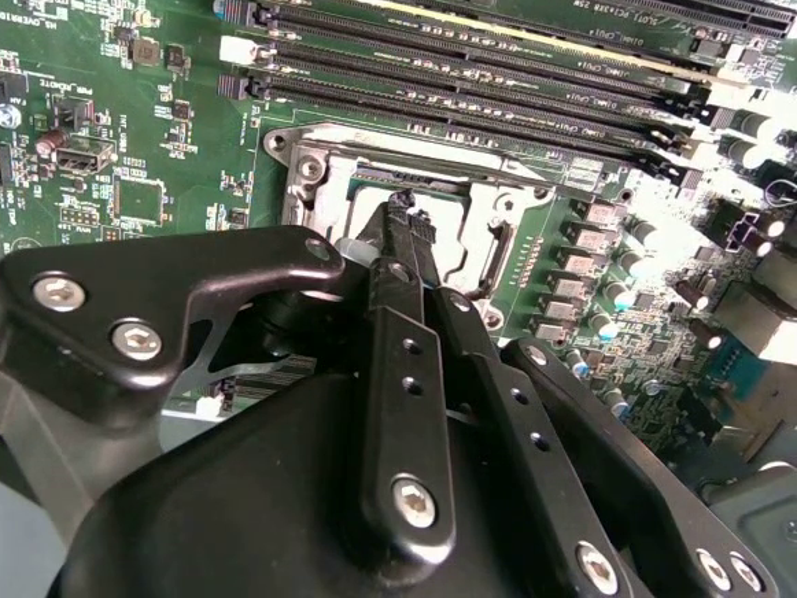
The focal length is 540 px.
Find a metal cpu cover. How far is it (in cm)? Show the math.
Pixel: (345, 169)
Endpoints: (276, 130), (509, 248)
Apparent size = sqrt((509 - 276)^2 + (248 - 130)^2) = 261 px
True size ≈ 9.2 cm
Distance from the camera = focal length * true size / apparent size = 540 * 9.2 / 261 = 19.0 cm
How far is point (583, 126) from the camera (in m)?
0.180
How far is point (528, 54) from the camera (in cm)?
16.9
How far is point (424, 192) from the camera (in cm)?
18.7
